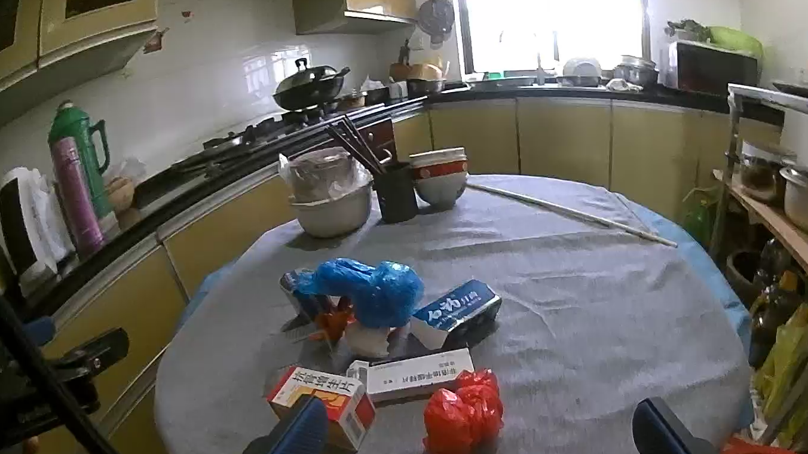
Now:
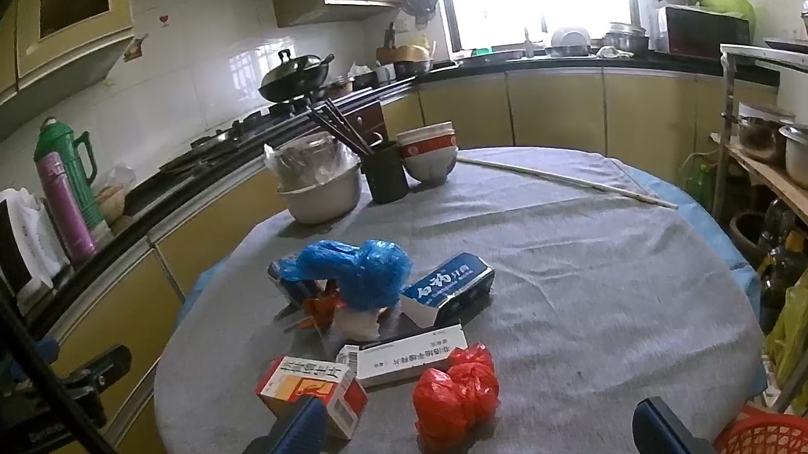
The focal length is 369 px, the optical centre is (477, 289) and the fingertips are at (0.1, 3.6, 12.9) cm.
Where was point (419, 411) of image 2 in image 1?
[428, 428]
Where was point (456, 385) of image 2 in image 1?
[464, 405]
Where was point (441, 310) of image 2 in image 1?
[450, 334]
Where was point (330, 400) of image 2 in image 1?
[342, 413]
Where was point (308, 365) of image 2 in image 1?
[320, 377]
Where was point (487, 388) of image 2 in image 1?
[492, 410]
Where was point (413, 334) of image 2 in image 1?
[421, 355]
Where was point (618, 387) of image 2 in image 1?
[612, 415]
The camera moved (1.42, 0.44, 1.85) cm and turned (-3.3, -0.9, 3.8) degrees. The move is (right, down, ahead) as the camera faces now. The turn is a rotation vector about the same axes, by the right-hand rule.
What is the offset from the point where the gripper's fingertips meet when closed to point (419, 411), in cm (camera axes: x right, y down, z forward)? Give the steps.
Match in image 1: (428, 428)
Lens distortion: small
Corrected for the turn = (428, 428) rotated by (3.3, 0.9, -3.8) degrees = (443, 407)
Disparity in x = 443 - 419 = 24 px
Pixels from centre = 443 - 477 = -34 px
Depth = (focal length × move right - pixels from centre × move ahead) / disparity = (369 × 1.42 - (-34) × 1.85) / 24 = (523.98 - (-62.9)) / 24 = 586.88 / 24 = 24.5 cm
Right of the camera ≈ -4.1 cm
Down from the camera ≈ 8.5 cm
Offset = (right, down, depth) - fingertips = (-4.1, 8.5, 24.5) - (0.1, 3.6, 12.9) = (-4.2, 4.9, 11.6) cm
Would the fingertips close on that exact spot? no
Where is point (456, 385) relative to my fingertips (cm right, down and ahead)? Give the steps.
Match in image 1: (464, 405)
Lens distortion: small
Corrected for the turn = (464, 405) rotated by (3.3, 0.9, -3.8) degrees = (477, 382)
Disparity in x = 477 - 456 = 21 px
Pixels from centre = 477 - 477 = 0 px
Depth = (focal length × move right - pixels from centre × move ahead) / disparity = (369 × 1.42 - 0 × 1.85) / 21 = (523.98 - 0) / 21 = 523.98 / 21 = 25.0 cm
Right of the camera ≈ -1.5 cm
Down from the camera ≈ 6.7 cm
Offset = (right, down, depth) - fingertips = (-1.5, 6.7, 25.0) - (0.1, 3.6, 12.9) = (-1.6, 3.1, 12.1) cm
Would the fingertips close on that exact spot? no
